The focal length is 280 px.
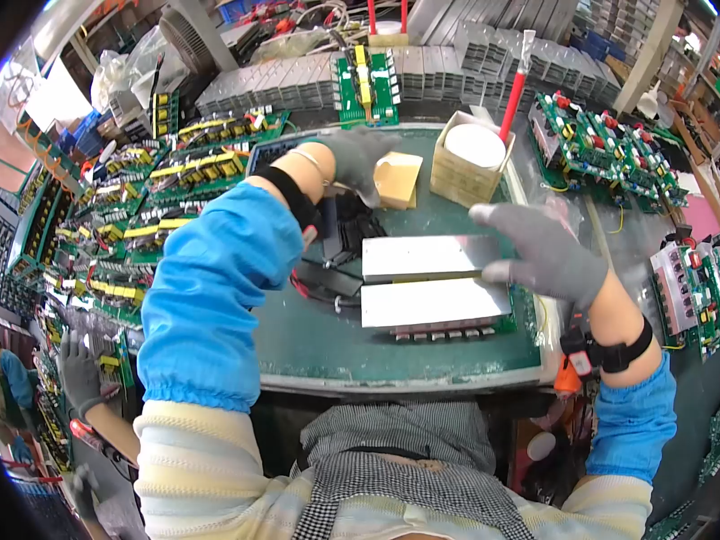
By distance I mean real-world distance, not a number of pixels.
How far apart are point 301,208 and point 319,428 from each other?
427 millimetres

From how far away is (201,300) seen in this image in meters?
0.175

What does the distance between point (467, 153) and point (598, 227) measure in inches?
12.76

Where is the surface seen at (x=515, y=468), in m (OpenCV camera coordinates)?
(0.455, 0.607, 0.575)

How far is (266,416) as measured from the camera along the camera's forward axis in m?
0.982

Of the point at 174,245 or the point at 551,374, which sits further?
the point at 551,374

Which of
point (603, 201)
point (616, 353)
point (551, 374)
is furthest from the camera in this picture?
point (603, 201)

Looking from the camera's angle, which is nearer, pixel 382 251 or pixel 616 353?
pixel 616 353

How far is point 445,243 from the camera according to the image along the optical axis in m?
0.327

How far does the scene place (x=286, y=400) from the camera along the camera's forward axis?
108.4cm

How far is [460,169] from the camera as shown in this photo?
367 millimetres

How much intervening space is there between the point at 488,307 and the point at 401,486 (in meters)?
0.243

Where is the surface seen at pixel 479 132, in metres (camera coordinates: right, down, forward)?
(0.184, -0.216, 0.366)

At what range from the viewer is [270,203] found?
0.227m

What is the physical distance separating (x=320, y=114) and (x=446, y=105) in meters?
0.299

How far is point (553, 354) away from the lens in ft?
1.057

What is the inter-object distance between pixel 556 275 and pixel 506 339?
177 millimetres

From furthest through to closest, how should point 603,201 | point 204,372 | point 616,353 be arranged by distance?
point 603,201
point 616,353
point 204,372

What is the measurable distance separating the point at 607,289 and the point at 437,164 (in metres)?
0.296

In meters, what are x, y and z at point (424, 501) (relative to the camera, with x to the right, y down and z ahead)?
(0.053, 0.207, 0.176)

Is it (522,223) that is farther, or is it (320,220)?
(320,220)

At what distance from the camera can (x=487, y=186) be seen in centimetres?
35.9

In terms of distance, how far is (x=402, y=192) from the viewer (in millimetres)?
426
